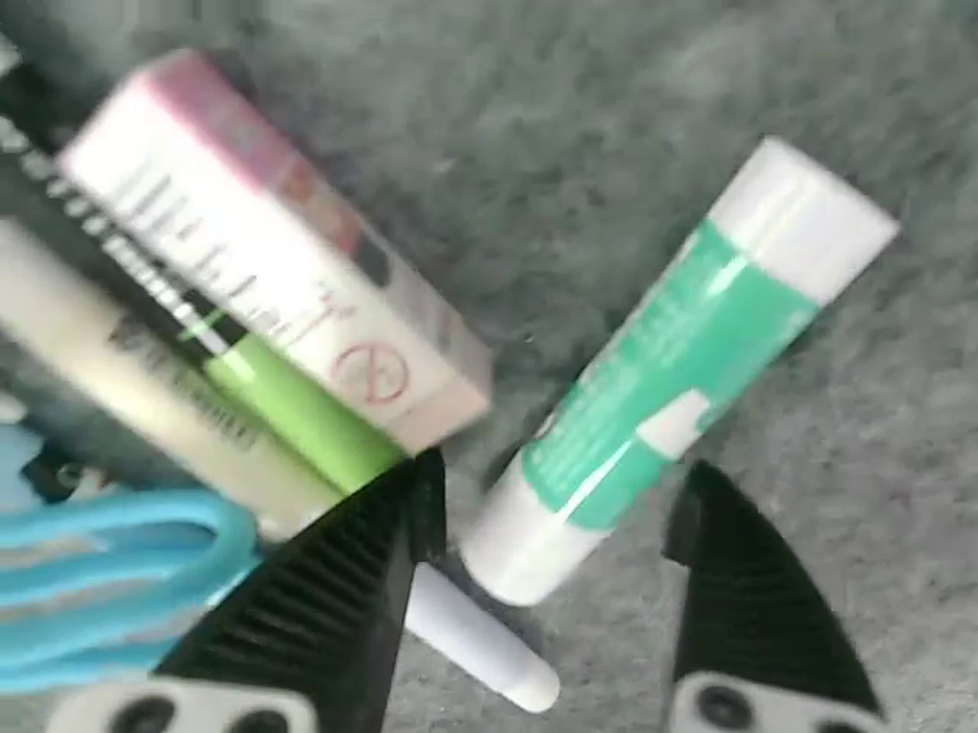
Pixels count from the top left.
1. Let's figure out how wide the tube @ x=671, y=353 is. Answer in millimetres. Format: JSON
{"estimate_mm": 19}
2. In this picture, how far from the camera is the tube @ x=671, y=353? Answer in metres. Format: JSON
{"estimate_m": 0.096}
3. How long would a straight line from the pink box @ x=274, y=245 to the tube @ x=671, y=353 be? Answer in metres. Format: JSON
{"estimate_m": 0.055}
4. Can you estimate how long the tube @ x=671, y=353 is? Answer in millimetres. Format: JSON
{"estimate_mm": 82}
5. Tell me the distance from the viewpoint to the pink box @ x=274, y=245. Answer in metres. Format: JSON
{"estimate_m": 0.086}
